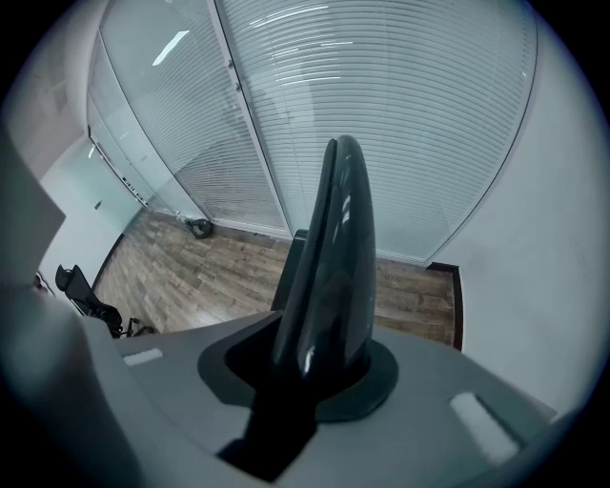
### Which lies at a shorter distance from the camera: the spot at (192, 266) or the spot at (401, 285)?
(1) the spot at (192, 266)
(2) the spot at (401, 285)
(2) the spot at (401, 285)

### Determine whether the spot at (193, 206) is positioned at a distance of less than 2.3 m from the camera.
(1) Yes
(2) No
(1) Yes

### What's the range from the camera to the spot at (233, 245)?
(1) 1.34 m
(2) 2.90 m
(1) 1.34 m

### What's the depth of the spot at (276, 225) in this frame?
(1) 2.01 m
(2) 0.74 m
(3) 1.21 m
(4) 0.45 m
(3) 1.21 m

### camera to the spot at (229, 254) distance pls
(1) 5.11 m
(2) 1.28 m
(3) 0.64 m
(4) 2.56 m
(2) 1.28 m

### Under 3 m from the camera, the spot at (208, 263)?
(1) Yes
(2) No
(1) Yes

